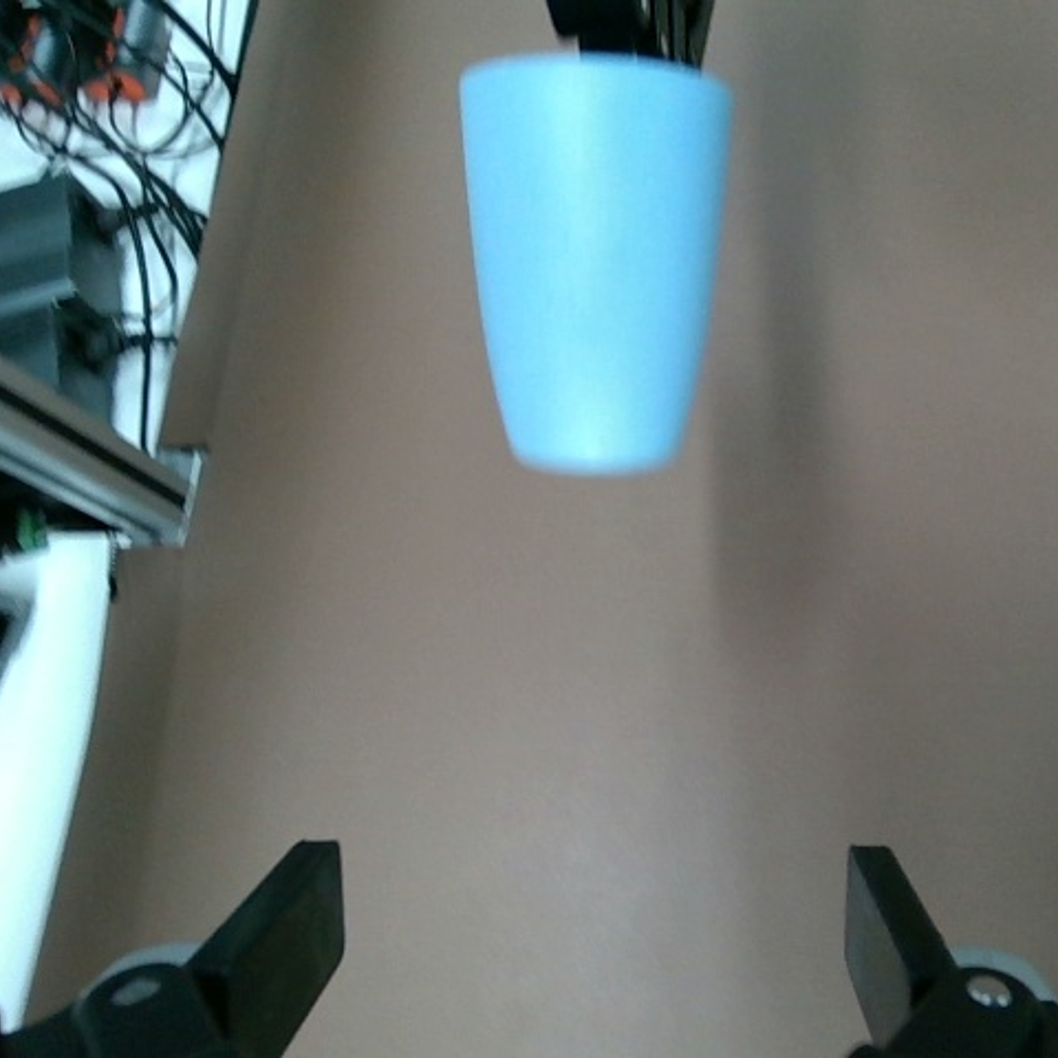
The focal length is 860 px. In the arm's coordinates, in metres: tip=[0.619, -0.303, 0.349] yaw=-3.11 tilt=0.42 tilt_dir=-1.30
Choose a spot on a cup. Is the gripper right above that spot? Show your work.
Cup: at (594, 263)
Where the gripper would land: (703, 830)
Offset right in the picture ~ -0.012 m
Offset up in the picture ~ 0.172 m
Picture right, in the arm's axes = (cos(yaw), sin(yaw)) = (cos(-3.11), sin(-3.11)) = (-1.000, -0.032)
Picture up, in the arm's axes = (-sin(yaw), cos(yaw)) = (0.032, -1.000)
Move = offset right * picture right + offset up * picture up = -0.012 * (-1.000, -0.032) + 0.172 * (0.032, -1.000) = (0.018, -0.172) m
New position = tip + move = (0.619, -0.303) + (0.018, -0.172) = (0.637, -0.475) m
Distance to move = sqrt(0.018**2 + (-0.172)**2) = 0.173 m
Lined up (within 0.02 m)? 0.173 >= 0.02, so no
